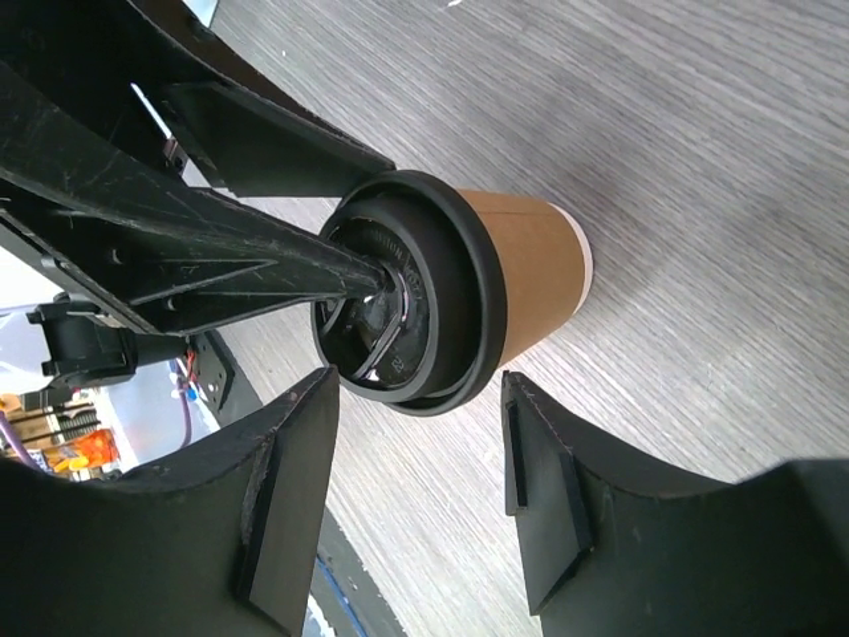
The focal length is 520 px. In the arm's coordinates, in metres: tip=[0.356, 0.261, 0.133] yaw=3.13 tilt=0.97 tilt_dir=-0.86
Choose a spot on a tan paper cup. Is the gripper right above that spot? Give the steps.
Tan paper cup: pixel (540, 242)
Spot straight below the gripper: (472, 362)
Offset right in the picture ~ -0.002 m
Offset up in the picture ~ 0.037 m
Picture right, in the arm's axes = (cos(yaw), sin(yaw)) = (cos(3.13), sin(3.13)) = (-1.000, 0.012)
Picture up, in the arm's axes = (-sin(yaw), cos(yaw)) = (-0.012, -1.000)
Move = offset right * picture right + offset up * picture up = -0.002 * (-1.000, 0.012) + 0.037 * (-0.012, -1.000) = (0.002, -0.037) m
Target = tip + move = (0.356, 0.261) + (0.002, -0.037) = (0.358, 0.224) m
Length of the move = sqrt(0.002**2 + (-0.037)**2) = 0.037 m
Lined up (within 0.02 m)? 0.037 >= 0.02, so no
